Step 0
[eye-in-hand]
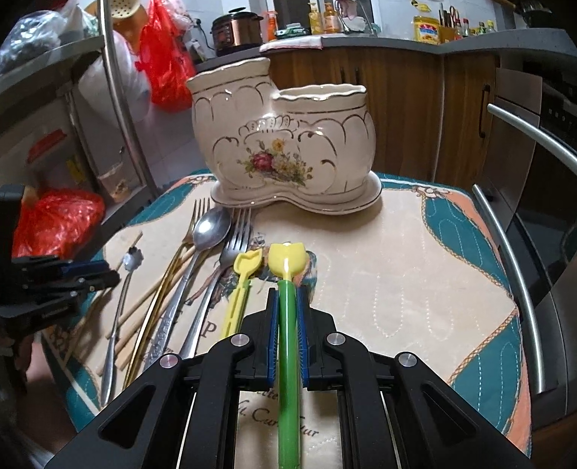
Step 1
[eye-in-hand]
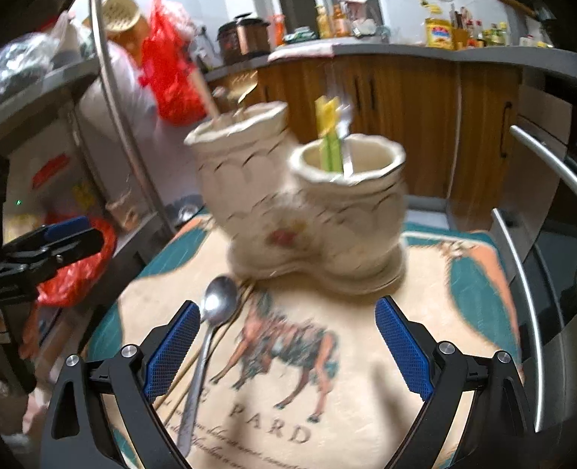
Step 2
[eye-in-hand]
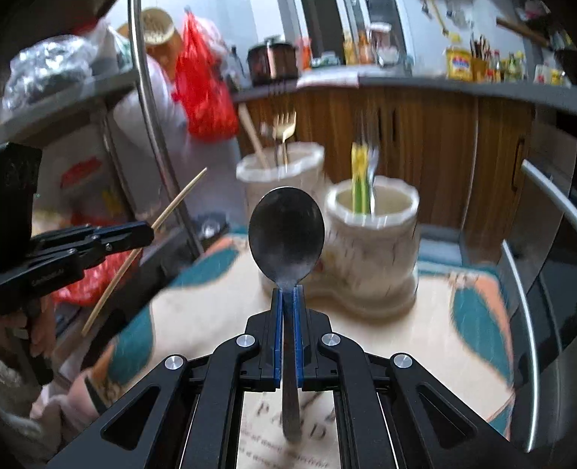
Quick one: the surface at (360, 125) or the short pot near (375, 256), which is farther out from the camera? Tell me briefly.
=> The surface at (360, 125), I'd say.
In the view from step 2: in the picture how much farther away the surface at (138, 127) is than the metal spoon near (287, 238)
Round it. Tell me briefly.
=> Something like 41 cm.
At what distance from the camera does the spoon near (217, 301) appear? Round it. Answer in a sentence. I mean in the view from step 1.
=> Its depth is about 20 cm.
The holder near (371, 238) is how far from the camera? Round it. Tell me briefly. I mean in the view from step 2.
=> Maybe 17 cm.
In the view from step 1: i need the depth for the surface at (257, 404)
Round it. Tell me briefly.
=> Somewhere near 14 cm.
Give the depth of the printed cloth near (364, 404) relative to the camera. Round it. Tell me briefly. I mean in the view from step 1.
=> Approximately 13 cm.
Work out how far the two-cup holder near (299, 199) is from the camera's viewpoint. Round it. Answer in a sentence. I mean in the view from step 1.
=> The two-cup holder near (299, 199) sits about 16 cm away.
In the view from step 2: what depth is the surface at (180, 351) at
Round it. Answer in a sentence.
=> The camera is 22 cm from the surface at (180, 351).
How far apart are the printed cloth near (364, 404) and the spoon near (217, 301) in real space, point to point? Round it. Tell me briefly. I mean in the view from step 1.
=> Roughly 15 cm.
